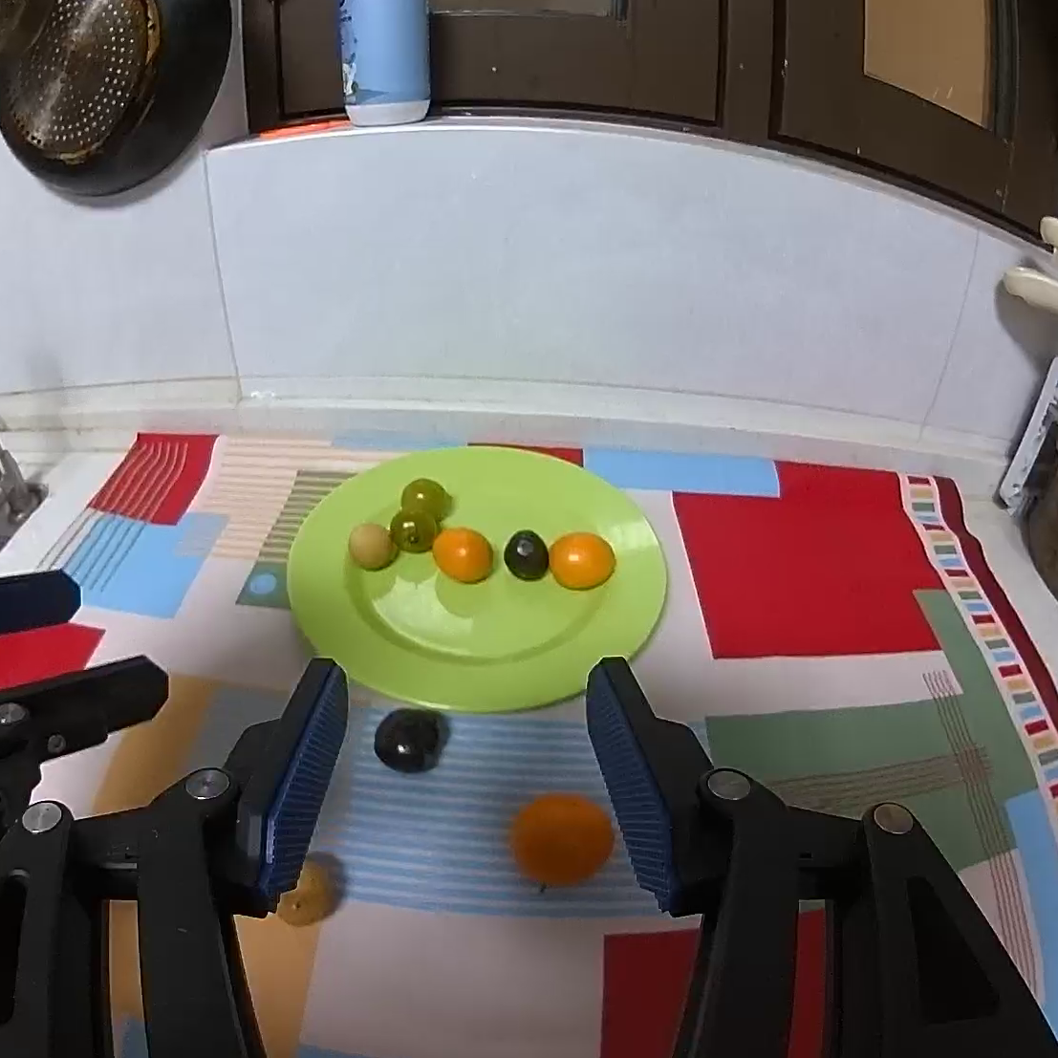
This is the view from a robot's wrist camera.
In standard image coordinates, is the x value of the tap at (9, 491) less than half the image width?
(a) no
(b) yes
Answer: b
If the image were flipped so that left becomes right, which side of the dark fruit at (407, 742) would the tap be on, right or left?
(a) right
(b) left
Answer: a
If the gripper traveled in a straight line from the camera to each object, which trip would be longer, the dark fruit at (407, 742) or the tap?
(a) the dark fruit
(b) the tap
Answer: b
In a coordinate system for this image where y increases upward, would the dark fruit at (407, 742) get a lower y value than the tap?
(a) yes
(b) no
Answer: a
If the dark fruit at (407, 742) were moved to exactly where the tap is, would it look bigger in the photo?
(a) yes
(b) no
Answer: b
